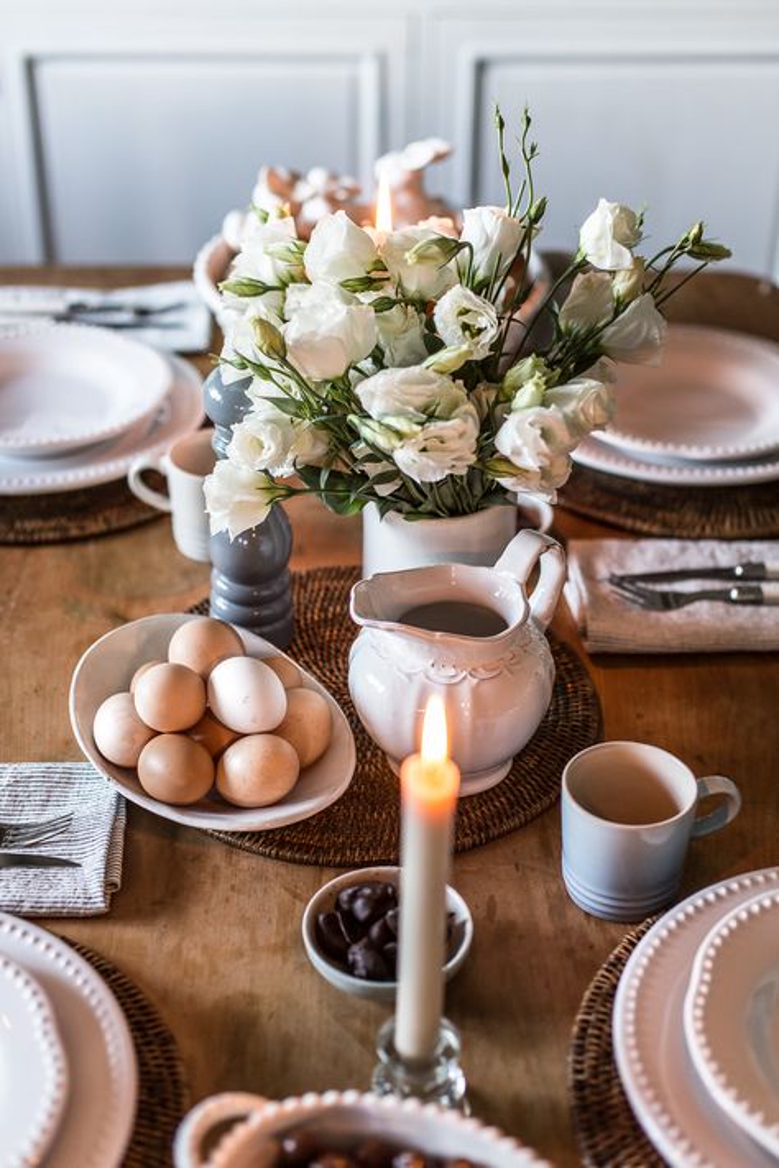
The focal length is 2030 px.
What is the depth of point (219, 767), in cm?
140.5
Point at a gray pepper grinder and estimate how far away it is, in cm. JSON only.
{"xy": [250, 551], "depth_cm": 155.3}
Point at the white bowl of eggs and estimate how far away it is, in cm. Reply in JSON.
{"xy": [209, 725], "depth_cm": 142.3}
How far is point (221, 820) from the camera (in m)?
1.38
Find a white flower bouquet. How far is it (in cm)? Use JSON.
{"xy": [428, 357], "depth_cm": 139.4}
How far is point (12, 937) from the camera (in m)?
1.31
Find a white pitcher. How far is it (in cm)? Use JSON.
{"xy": [457, 656], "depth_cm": 137.9}
